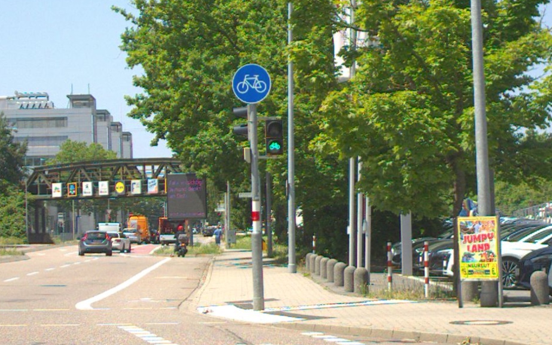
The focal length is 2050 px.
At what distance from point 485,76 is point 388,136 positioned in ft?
5.93

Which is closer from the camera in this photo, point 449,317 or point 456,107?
point 449,317

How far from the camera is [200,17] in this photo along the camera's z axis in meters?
66.5

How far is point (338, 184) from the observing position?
54778mm

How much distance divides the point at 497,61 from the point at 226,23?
117 feet

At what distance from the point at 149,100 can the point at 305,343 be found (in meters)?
44.3

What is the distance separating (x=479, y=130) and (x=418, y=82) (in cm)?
196

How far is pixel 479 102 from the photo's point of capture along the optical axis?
108ft

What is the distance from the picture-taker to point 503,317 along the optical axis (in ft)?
85.2

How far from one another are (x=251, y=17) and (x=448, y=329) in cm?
4083

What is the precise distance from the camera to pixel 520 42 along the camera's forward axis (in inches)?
1265

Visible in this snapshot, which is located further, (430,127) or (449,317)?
(430,127)

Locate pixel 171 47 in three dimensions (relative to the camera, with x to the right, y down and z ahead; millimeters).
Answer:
(-3941, -4675, 77075)

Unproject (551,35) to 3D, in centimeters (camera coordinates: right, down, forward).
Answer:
(421, -208, 3155)

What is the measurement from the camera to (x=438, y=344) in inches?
901

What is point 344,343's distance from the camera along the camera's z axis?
75.3 ft

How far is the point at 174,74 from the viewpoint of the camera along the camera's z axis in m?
62.7

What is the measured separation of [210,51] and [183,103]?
436cm

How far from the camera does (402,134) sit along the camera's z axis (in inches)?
1245

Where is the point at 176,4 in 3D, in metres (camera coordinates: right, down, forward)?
(-3.18, -5.36, 65.85)
